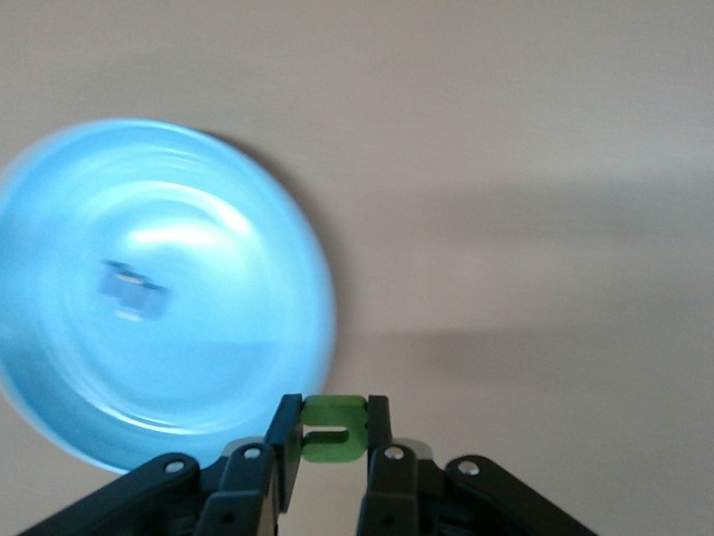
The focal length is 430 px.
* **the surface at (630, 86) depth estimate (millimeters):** 217
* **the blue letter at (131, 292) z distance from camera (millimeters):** 245
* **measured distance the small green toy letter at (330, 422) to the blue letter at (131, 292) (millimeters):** 158
